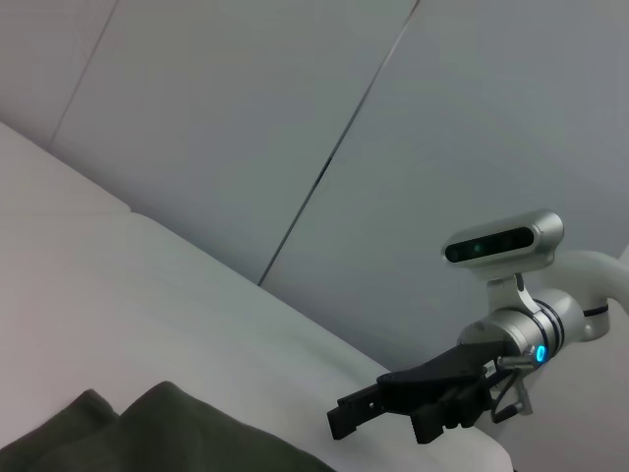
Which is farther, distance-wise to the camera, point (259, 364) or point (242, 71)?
point (242, 71)

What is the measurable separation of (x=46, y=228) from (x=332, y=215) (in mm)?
382

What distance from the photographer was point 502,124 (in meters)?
0.794

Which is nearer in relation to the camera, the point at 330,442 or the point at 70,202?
the point at 330,442

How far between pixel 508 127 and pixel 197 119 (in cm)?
43.7

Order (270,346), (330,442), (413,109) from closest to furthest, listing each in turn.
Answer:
(330,442) < (270,346) < (413,109)

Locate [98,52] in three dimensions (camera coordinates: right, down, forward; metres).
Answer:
(-0.312, -0.281, 0.902)

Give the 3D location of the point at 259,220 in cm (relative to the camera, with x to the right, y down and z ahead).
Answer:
(-7.1, -2.9, 87.9)

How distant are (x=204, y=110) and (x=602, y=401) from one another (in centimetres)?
68.9

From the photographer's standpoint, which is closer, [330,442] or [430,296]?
[330,442]

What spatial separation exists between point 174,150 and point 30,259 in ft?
1.261

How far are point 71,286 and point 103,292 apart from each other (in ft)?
0.105

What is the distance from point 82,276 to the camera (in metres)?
0.567

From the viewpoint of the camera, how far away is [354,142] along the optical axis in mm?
838

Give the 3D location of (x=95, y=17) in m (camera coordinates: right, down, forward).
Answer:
(-0.314, -0.331, 0.896)

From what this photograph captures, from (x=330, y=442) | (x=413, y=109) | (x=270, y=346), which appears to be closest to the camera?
(x=330, y=442)

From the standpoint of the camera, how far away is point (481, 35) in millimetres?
787

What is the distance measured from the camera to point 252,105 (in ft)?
2.830

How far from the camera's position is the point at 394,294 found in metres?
0.850

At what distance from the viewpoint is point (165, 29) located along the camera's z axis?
87.7cm

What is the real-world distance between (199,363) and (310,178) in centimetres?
39.7

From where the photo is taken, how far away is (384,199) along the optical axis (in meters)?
0.838

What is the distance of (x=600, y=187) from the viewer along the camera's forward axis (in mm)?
779
